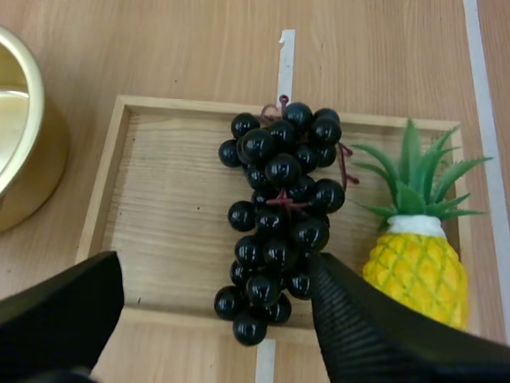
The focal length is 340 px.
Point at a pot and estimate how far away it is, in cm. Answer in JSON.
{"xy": [14, 95], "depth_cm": 29.1}
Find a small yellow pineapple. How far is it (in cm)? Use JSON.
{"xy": [414, 267], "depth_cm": 18.2}
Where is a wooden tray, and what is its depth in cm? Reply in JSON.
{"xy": [163, 196], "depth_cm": 25.7}
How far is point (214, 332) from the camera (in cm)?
23.6
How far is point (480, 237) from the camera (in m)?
0.248
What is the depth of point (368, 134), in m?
0.267
